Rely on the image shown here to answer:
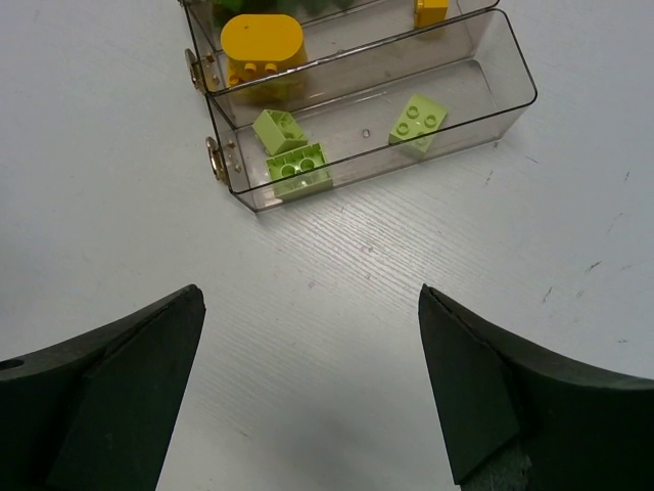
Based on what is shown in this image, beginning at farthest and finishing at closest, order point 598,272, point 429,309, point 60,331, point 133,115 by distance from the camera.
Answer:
point 133,115 > point 60,331 > point 598,272 > point 429,309

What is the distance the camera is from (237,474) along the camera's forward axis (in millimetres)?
313

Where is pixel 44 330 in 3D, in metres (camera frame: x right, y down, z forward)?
(-0.245, 0.069, 0.343)

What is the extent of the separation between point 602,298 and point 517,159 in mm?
129

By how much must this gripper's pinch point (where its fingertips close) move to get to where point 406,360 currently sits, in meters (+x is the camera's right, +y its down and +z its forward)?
(0.068, 0.069, 0.166)

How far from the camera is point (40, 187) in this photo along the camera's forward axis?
362mm

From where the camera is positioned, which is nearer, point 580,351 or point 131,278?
point 580,351

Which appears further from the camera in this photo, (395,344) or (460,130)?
(395,344)

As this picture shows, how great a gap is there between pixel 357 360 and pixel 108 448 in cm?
24.8

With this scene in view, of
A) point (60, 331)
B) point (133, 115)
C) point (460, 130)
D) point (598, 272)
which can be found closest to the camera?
point (460, 130)

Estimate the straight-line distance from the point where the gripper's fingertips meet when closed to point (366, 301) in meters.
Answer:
0.181

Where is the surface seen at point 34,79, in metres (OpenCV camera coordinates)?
(-0.280, -0.165, 0.378)

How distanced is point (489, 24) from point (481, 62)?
0.148 ft

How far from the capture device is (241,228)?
1.120ft

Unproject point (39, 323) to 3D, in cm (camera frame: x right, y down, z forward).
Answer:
(-25.0, 6.3, 34.4)

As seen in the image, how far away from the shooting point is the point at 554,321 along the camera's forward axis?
1.019 feet

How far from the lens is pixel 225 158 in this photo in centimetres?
29.9

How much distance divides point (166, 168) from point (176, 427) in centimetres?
22.0

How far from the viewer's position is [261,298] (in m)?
0.332

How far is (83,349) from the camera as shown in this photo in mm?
85

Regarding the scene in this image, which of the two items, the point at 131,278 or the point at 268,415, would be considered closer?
the point at 268,415

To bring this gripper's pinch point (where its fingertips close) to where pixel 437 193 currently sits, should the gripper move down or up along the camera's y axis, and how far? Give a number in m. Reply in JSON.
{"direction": "up", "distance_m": 0.064}

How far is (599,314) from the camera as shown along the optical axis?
1.013 ft

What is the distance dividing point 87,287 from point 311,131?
9.34 inches

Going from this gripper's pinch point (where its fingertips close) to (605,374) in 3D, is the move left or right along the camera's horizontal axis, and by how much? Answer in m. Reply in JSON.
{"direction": "right", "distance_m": 0.057}

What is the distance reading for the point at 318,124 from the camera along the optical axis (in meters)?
0.348

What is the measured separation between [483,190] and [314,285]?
0.526ft
